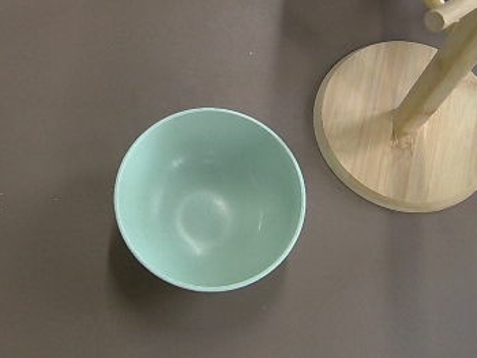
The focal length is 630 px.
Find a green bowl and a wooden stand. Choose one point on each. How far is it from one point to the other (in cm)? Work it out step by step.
Green bowl: pixel (209, 193), depth ≈ 48.7 cm
Wooden stand: pixel (405, 119), depth ≈ 48.9 cm
Difference in the image plane ≈ 16.3 cm
Depth difference = 48.9 - 48.7 = 0.2 cm
Distance = √(difference in the image plane² + depth difference²) = √(16.3² + 0.2²) = 16.3 cm
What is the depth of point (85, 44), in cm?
55.3
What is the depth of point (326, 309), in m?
0.466
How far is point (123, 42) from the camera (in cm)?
55.3
